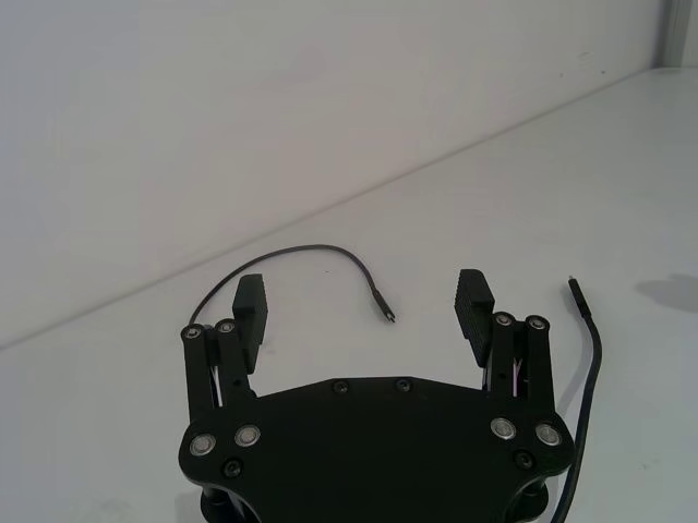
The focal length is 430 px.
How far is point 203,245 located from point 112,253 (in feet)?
0.323

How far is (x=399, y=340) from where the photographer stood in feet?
1.172

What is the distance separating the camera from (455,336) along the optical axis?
1.131 feet

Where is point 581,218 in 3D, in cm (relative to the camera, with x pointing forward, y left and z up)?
(42.3, -23.2, 4.4)

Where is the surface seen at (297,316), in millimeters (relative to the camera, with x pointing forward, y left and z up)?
(416, 49, -52)

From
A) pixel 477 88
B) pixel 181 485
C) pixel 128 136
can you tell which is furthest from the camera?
pixel 477 88

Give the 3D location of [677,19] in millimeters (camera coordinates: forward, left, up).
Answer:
(708, -548, 406)

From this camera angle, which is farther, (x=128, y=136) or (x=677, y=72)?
(x=677, y=72)

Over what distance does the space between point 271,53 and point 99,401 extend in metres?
0.396

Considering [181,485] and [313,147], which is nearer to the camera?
[181,485]

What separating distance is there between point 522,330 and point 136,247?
451mm

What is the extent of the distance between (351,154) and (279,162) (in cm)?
10.3

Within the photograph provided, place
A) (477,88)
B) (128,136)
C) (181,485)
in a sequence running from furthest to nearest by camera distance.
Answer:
(477,88)
(128,136)
(181,485)

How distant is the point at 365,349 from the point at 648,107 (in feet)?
1.830

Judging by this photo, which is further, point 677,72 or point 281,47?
point 677,72

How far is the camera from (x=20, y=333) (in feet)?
1.500

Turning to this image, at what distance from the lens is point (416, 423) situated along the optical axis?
0.104 m

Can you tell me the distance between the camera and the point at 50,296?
1.501ft

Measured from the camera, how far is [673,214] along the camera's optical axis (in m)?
0.386

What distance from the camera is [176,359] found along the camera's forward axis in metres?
0.418

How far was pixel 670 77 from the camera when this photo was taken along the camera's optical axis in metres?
0.673

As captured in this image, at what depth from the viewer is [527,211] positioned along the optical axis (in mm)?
463

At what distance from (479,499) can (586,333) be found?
10.23 inches
